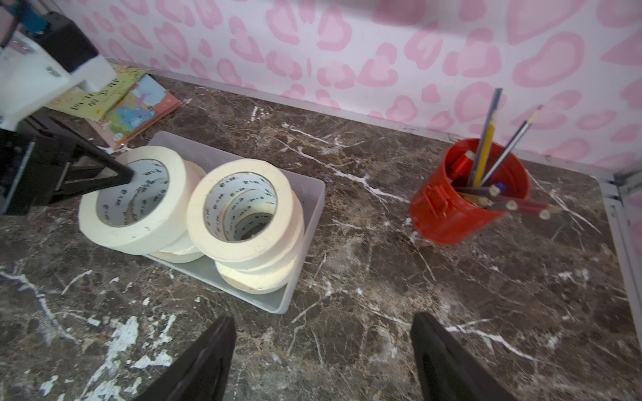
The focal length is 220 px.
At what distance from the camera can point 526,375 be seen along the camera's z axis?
271 millimetres

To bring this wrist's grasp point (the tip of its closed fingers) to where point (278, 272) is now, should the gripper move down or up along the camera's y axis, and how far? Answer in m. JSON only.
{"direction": "down", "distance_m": 0.034}

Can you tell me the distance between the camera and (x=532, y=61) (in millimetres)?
321

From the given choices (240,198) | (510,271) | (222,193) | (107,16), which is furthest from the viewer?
(107,16)

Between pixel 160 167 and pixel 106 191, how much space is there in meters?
0.059

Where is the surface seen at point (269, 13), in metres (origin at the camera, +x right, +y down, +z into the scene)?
(-0.081, -0.292, 0.375)

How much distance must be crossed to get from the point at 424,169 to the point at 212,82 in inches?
19.19

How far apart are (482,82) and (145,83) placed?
0.666 metres

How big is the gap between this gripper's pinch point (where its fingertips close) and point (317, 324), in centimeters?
22.8

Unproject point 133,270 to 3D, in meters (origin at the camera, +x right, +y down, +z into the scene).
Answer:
(-0.274, 0.095, 0.332)

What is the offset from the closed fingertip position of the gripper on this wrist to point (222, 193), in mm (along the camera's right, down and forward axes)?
(-117, -59, 177)

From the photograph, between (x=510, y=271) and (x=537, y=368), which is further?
(x=510, y=271)

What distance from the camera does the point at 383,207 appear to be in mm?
370

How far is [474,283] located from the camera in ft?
1.039

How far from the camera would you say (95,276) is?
0.329m

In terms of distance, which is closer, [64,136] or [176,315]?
[64,136]

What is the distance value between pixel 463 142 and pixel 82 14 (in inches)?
30.39

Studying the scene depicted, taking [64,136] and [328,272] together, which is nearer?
[64,136]

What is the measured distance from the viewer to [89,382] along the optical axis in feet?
0.905

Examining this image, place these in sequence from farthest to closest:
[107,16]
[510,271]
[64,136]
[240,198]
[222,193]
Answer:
1. [107,16]
2. [510,271]
3. [240,198]
4. [222,193]
5. [64,136]

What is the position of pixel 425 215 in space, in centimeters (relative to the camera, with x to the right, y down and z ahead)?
(15.1, 1.8, 31.7)

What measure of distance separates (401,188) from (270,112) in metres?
0.297

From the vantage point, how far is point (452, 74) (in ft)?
1.199

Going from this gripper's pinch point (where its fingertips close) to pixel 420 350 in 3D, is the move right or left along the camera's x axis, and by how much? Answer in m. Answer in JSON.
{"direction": "right", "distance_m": 0.039}

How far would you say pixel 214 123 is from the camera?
1.501 ft

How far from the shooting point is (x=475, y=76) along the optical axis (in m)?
0.359

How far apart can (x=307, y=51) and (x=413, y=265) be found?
382 mm
